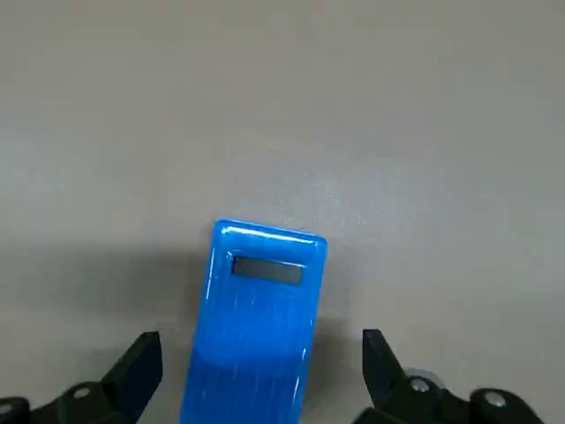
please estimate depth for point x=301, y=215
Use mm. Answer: 181 mm
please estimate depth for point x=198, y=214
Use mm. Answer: 179 mm
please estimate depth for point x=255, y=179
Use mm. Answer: 182 mm
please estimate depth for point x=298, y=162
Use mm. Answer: 183 mm
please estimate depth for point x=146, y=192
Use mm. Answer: 179 mm
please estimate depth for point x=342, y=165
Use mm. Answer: 184 mm
